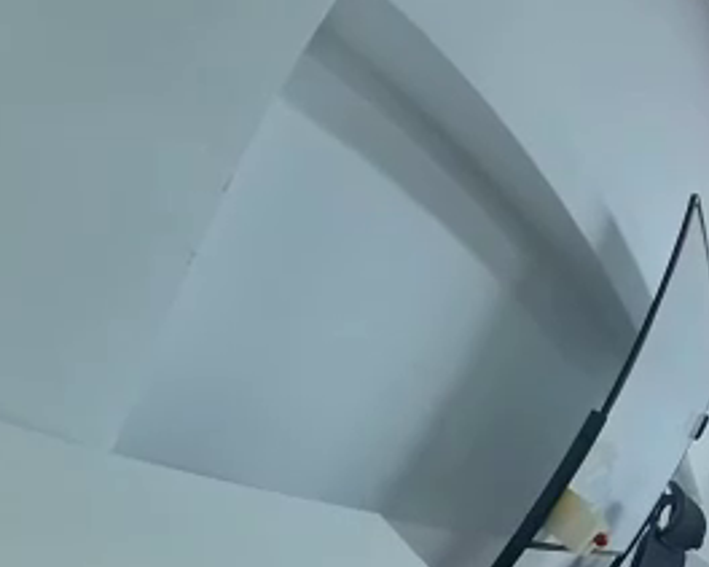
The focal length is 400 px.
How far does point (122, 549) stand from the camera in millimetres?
257

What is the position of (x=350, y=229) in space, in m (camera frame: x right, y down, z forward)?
(-0.006, -0.097, 0.749)

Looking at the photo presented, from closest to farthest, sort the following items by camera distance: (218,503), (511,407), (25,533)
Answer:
(25,533)
(218,503)
(511,407)

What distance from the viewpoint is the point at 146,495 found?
35.4cm

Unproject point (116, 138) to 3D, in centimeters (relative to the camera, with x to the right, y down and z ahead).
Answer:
(-23.5, -16.2, 38.2)

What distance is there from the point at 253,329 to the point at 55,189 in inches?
15.40

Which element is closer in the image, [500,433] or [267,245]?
[267,245]

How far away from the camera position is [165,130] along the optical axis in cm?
40.8

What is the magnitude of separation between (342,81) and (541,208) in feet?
1.60

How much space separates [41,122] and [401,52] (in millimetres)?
532

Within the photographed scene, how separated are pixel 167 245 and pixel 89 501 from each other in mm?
282

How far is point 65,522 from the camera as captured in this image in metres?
0.25

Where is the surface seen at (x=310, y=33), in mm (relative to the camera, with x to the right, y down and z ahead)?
(-44, -305, 481)

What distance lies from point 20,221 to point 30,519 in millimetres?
293

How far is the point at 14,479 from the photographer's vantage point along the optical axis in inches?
10.05

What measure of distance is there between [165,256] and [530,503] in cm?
148.6

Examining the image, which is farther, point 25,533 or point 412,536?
point 412,536

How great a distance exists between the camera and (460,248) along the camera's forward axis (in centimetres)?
89.5

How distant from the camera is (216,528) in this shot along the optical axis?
0.37 meters

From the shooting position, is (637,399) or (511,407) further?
(511,407)

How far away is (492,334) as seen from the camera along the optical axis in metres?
1.00

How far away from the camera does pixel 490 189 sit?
0.92 m

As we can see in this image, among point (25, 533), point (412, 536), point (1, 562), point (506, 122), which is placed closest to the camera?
point (1, 562)
